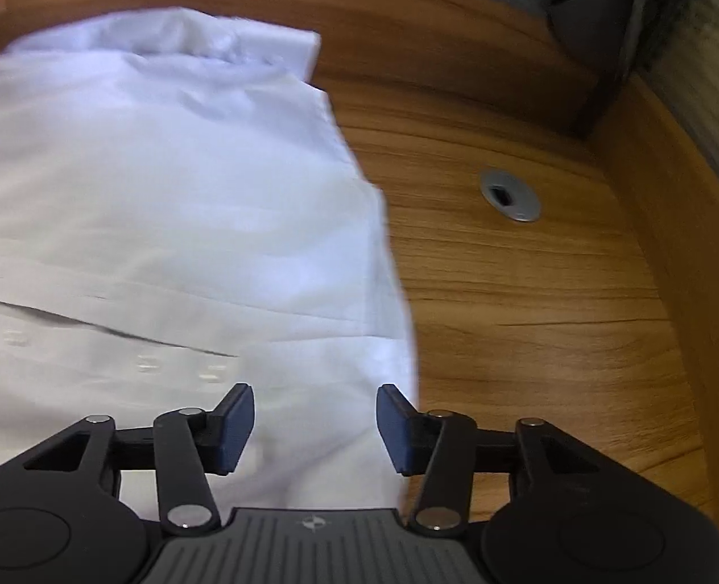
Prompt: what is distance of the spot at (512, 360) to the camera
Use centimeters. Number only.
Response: 27.0

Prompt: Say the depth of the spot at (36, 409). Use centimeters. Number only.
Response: 16.4

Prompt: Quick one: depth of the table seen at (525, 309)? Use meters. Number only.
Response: 0.296

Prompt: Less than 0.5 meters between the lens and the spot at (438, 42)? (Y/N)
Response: Y

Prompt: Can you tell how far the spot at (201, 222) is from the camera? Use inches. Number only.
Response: 10.1

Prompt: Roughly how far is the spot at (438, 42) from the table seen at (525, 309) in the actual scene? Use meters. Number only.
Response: 0.287

